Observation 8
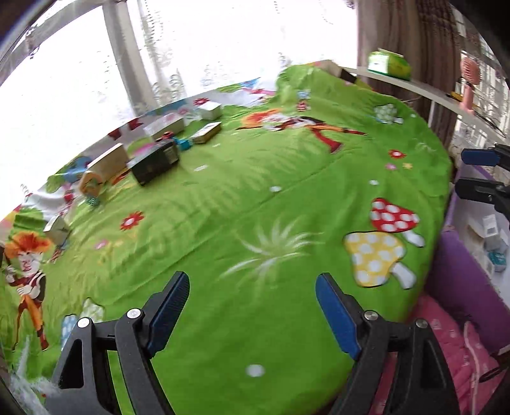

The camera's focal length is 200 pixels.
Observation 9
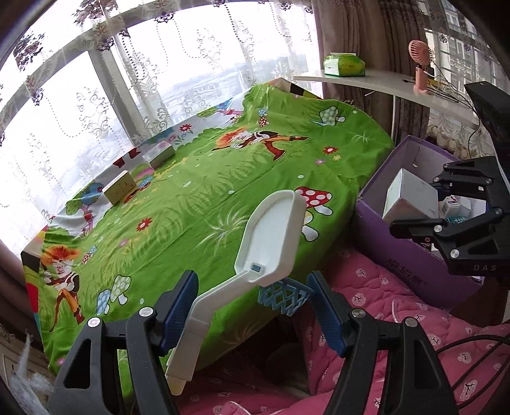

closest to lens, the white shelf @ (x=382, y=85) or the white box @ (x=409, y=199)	the white box
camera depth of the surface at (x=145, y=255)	29.2 cm
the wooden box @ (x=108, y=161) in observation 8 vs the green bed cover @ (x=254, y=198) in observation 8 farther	the wooden box
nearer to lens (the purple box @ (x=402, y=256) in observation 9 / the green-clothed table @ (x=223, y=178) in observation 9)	the purple box
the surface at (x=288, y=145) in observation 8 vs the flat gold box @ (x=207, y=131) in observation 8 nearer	the surface at (x=288, y=145) in observation 8
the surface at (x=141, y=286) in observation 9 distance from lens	24.8 cm
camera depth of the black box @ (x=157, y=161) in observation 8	27.9 cm
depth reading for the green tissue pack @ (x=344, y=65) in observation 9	45.2 cm
